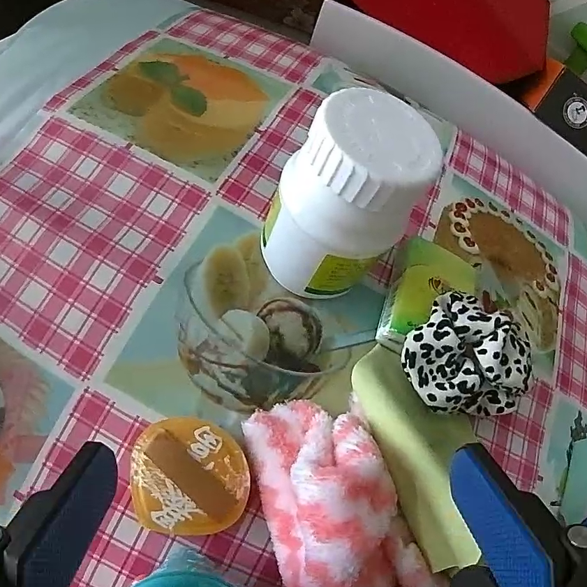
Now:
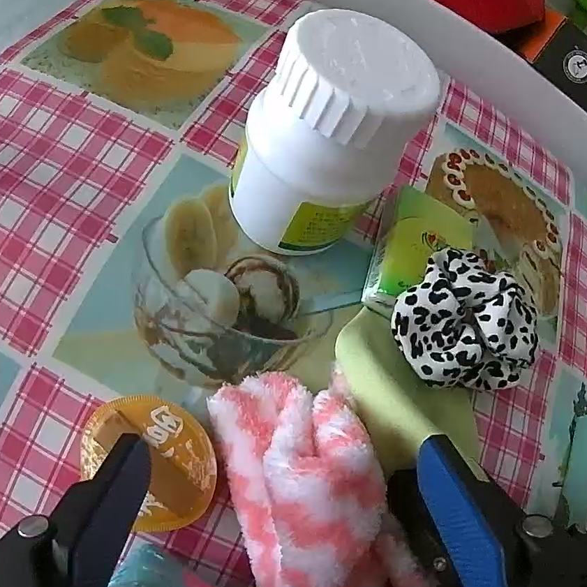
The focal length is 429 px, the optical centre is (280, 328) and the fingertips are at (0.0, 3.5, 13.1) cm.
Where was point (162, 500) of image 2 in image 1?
[202, 506]
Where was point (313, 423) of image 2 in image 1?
[333, 441]
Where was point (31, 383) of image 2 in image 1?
[83, 404]
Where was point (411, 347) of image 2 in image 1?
[418, 378]
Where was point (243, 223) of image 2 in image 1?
[274, 270]
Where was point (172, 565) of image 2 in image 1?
[208, 565]
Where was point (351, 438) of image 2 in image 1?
[363, 451]
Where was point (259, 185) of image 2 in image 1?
[290, 239]
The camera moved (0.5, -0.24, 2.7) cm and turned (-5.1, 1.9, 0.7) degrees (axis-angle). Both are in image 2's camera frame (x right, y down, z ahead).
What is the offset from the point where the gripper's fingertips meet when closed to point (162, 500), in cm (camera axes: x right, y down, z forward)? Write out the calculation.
Same point in image 1: (202, 506)
Lens distortion: large, but it has little effect on this depth
Without the rotation = (202, 506) rotated by (5.1, -1.9, -0.7) degrees = (192, 465)
Parallax in y = 465 − 500 = -35 px
Pixels from centre = 465 − 328 = 137 px
Depth = (focal length × move down − pixels from centre × move ahead) / parallax = (429 × (-0.24) − 137 × 2.7) / (-35) = (-102.96 − 369.9) / (-35) = -472.86 / (-35) = 13.5 cm
Right of the camera ≈ -4.0 cm
Down from the camera ≈ 5.9 cm
From the fingertips = (right, down, depth) − fingertips = (-4.0, 5.9, 13.5) − (0.0, 3.5, 13.1) = (-4.0, 2.4, 0.4) cm
Between the fingers? no
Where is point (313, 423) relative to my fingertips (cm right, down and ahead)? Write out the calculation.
Same point in image 1: (333, 441)
Lens distortion: small
Without the rotation = (333, 441) rotated by (5.1, -1.9, -0.7) degrees = (319, 400)
Parallax in y = 400 − 423 = -23 px
Pixels from centre = 400 − 328 = 72 px
Depth = (focal length × move down − pixels from centre × move ahead) / parallax = (429 × (-0.24) − 72 × 2.7) / (-23) = (-102.96 − 194.4) / (-23) = -297.36 / (-23) = 12.9 cm
Right of the camera = (x − centre x) × depth / focal length = (313 − 280) × 12.9 / 429 = 1.0 cm
Down from the camera = (y − centre y) × depth / focal length = (423 − 328) × 12.9 / 429 = 2.9 cm
From the fingertips = (right, down, depth) − fingertips = (1.0, 2.9, 12.9) − (0.0, 3.5, 13.1) = (1.0, -0.6, -0.2) cm
Between the fingers? yes
